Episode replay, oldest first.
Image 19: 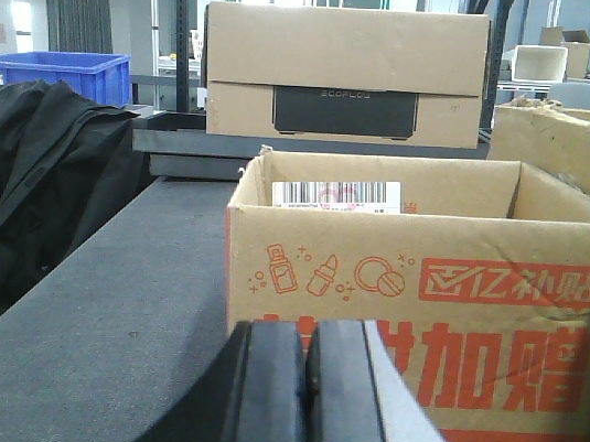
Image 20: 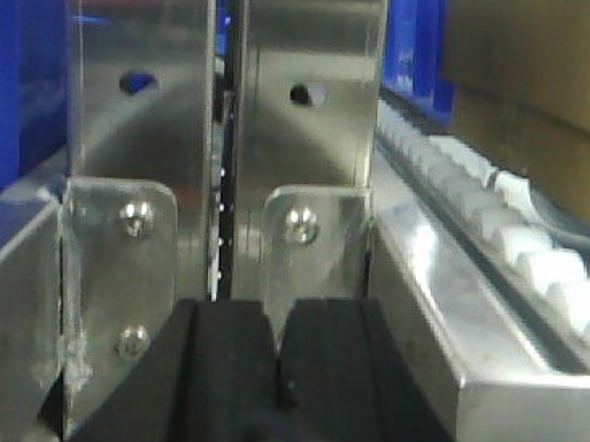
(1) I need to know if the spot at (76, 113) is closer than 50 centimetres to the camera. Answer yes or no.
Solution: yes
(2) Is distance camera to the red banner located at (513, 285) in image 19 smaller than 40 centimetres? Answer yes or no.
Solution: yes
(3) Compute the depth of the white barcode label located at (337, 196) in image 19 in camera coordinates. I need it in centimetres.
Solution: Maybe 41.7 centimetres.
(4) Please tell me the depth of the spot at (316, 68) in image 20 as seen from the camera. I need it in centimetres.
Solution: Roughly 26.6 centimetres from the viewpoint.
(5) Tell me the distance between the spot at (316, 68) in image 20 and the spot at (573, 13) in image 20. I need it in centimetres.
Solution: They're about 16.8 centimetres apart.
